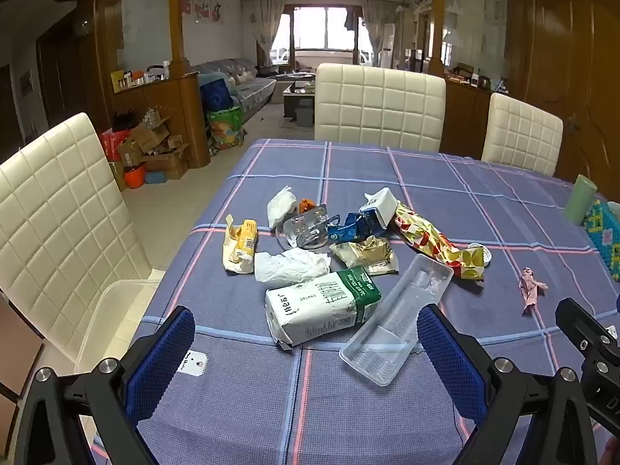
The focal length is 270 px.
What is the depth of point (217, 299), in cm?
29.1
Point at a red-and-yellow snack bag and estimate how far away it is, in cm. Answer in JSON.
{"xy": [436, 241], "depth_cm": 32.9}
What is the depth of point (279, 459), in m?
0.162
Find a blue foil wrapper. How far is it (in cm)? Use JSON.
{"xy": [357, 226], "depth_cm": 33.2}
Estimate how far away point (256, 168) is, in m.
0.544
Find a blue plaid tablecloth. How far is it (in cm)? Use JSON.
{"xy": [306, 414], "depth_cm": 19.5}
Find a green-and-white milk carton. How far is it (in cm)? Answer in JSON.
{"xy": [322, 307], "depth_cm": 23.8}
